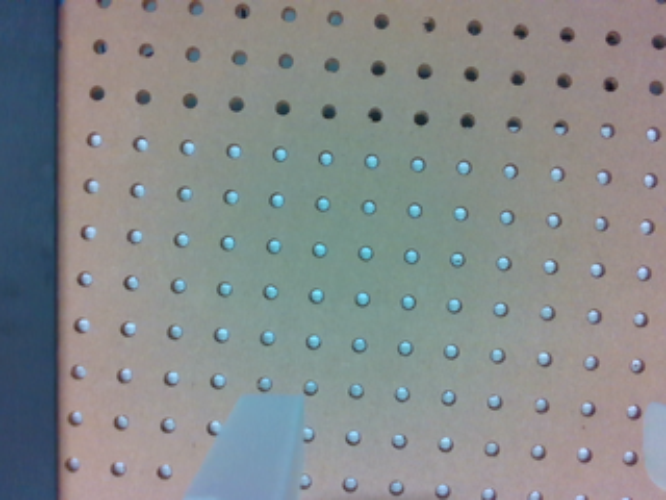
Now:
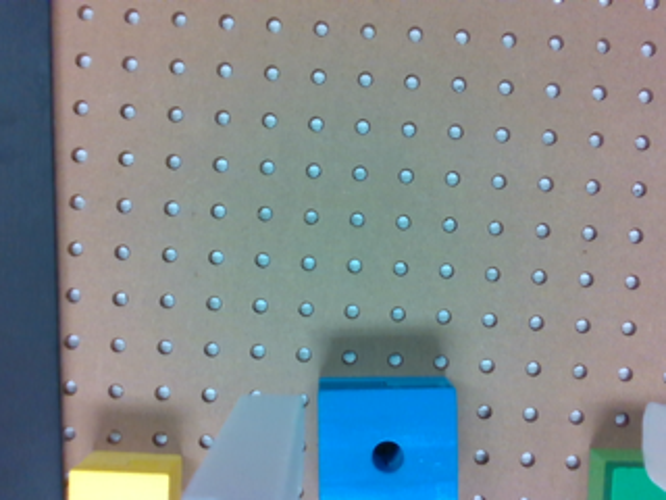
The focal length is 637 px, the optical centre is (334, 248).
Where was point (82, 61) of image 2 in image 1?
[87, 233]
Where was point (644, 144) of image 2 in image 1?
[642, 321]
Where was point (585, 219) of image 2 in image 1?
[584, 395]
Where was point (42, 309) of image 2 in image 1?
[41, 480]
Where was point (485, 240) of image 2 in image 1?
[485, 414]
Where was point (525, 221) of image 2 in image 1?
[524, 396]
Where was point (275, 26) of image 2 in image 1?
[278, 200]
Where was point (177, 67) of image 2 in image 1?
[181, 240]
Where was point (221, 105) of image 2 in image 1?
[223, 277]
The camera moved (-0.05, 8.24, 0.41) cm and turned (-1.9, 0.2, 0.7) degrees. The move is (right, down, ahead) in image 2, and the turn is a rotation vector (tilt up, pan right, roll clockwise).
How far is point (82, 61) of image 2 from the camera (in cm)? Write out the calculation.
In image 1: (87, 233)
Lens distortion: small
With the camera's turn undone = (87, 233) rotated by (1.9, -0.2, -0.7) degrees = (84, 215)
Disparity in y = 215 − 61 = 154 px
Pixels from centre = 215 − 248 = -33 px
Depth = (focal length × move down − pixels from centre × move ahead) ÷ disparity = (637 × 8.24 − (-33) × 0.41) ÷ 154 = (5248.88 − (-13.53)) ÷ 154 = 5262.41 ÷ 154 = 34.2 cm
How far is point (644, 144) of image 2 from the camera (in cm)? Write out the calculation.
In image 1: (642, 321)
Lens distortion: small
With the camera's turn undone = (642, 321) rotated by (1.9, -0.2, -0.7) degrees = (639, 296)
Disparity in y = 296 − 144 = 152 px
Pixels from centre = 296 − 248 = 48 px
Depth = (focal length × move down − pixels from centre × move ahead) ÷ disparity = (637 × 8.24 − 48 × 0.41) ÷ 152 = (5248.88 − 19.68) ÷ 152 = 5229.2 ÷ 152 = 34.4 cm
